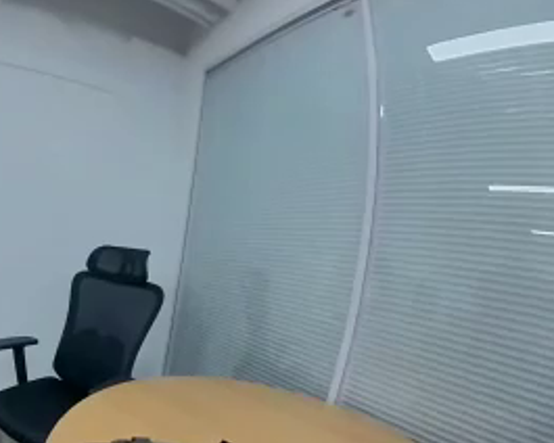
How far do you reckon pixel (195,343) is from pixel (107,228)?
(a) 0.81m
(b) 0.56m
a
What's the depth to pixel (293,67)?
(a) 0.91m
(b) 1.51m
b
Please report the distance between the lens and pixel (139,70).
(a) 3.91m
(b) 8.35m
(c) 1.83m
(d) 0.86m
c
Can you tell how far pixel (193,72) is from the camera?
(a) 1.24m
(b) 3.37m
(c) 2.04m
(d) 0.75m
c
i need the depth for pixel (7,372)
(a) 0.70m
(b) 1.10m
b
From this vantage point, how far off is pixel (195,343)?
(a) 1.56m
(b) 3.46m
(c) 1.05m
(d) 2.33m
a
